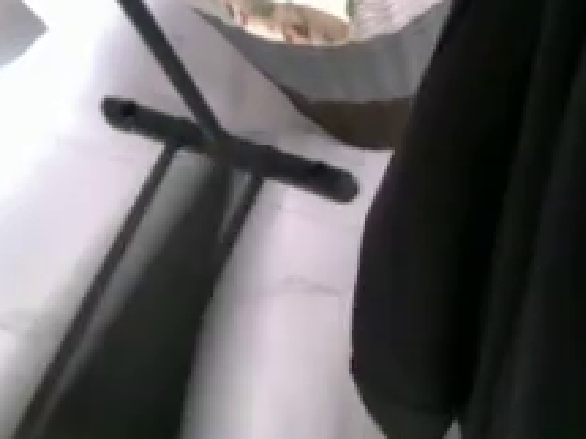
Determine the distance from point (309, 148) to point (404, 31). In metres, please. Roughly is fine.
0.34m
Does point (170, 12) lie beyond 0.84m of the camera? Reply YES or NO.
YES
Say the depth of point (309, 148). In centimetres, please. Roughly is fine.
127cm
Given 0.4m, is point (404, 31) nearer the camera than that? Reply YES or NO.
NO
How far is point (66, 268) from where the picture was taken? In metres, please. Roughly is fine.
1.28m
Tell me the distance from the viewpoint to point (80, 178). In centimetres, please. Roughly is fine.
134cm
